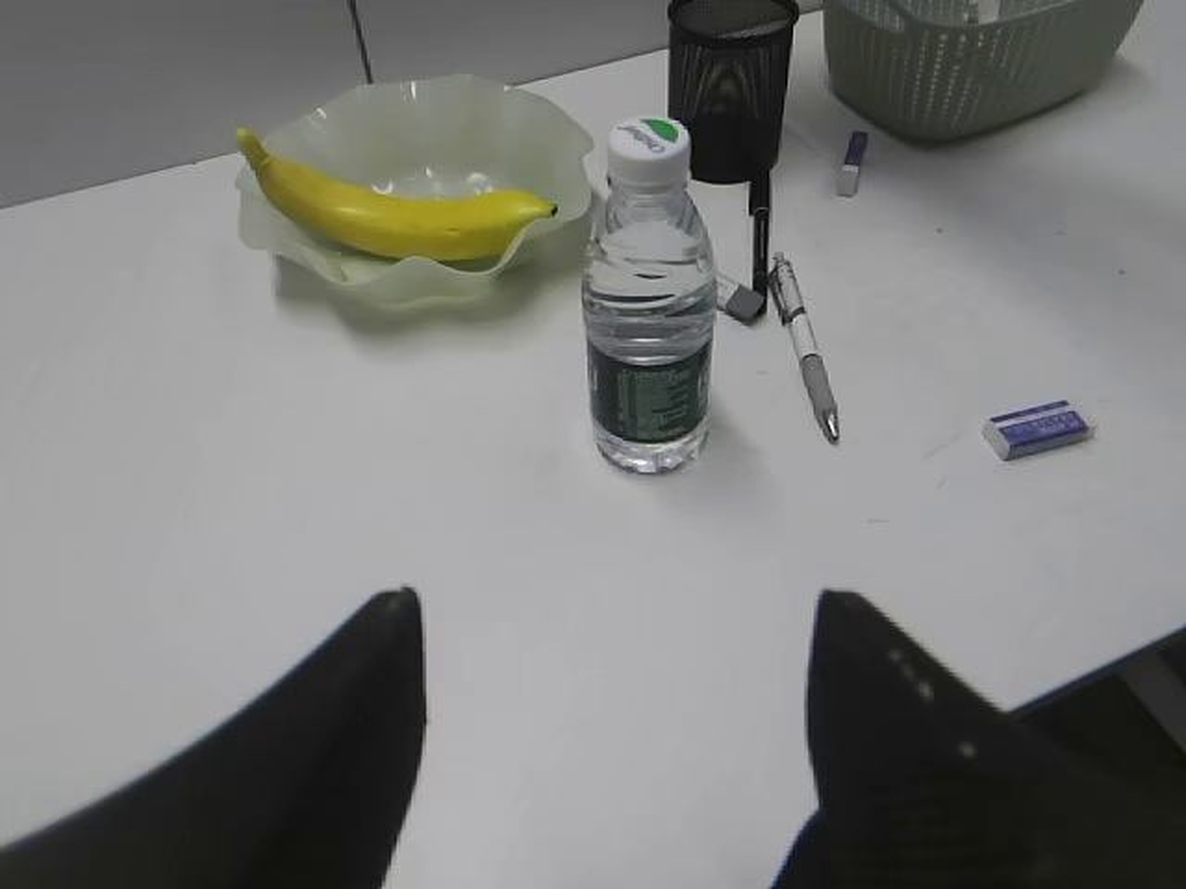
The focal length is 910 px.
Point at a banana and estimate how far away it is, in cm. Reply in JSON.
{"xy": [447, 230], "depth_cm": 53.7}
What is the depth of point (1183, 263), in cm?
53.7
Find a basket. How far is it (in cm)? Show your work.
Position in the image: (936, 69)
Endpoints: (831, 71), (1103, 71)
Span in the image = 1103 - 831 = 272 px
Physical span: about 18.6 cm
Distance = focal length * physical span / span in the image = 910 * 18.6 / 272 = 62.2 cm
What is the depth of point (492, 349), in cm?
51.9
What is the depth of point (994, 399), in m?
0.474
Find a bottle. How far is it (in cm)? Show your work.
Position in the image: (649, 287)
Endpoints: (582, 294), (714, 294)
Span in the image = 714 - 582 = 132 px
Physical span: about 5.5 cm
Distance = focal length * physical span / span in the image = 910 * 5.5 / 132 = 37.9 cm
